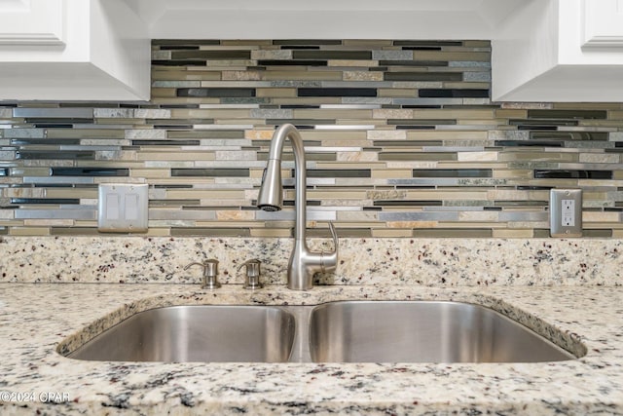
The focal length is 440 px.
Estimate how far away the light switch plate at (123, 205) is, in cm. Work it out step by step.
Opposite edges: (97, 208), (148, 208)
Physical size ≈ 13.7 cm
Size in pixels = 148 - 97 = 51 px
Depth = focal length × physical size / size in pixels = 440 × 13.7 / 51 = 118.2 cm
